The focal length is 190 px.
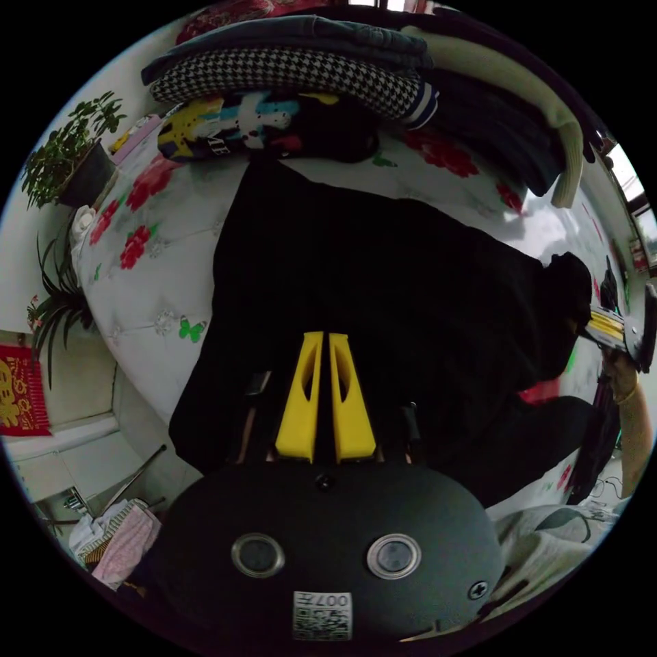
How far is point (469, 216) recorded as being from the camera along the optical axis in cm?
21.1

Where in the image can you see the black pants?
(383, 287)

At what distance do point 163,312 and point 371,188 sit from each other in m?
0.321

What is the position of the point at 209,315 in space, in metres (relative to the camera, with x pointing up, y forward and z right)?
(0.022, 0.198, -0.142)

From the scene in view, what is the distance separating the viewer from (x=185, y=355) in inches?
7.54

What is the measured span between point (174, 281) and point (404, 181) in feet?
1.143

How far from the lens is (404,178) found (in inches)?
8.45

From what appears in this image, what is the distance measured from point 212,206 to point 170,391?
0.260m

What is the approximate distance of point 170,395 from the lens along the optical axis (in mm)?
187

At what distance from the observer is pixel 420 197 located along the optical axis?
0.695 ft

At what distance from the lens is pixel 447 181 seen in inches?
8.50

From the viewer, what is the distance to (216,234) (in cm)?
20.7

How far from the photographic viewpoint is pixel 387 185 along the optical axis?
21.3 cm

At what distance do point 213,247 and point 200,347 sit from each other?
12.6 centimetres

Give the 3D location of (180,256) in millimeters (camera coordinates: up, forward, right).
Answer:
(107, 204, -208)
